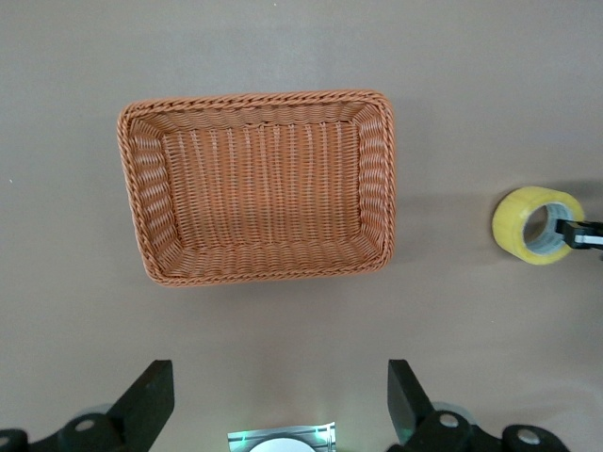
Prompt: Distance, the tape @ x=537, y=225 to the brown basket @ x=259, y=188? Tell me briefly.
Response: My estimate is 44.6 centimeters.

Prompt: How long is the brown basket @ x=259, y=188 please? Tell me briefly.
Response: I'd guess 33.9 centimeters.

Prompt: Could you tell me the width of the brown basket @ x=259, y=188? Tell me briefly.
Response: It measures about 24.1 centimeters.

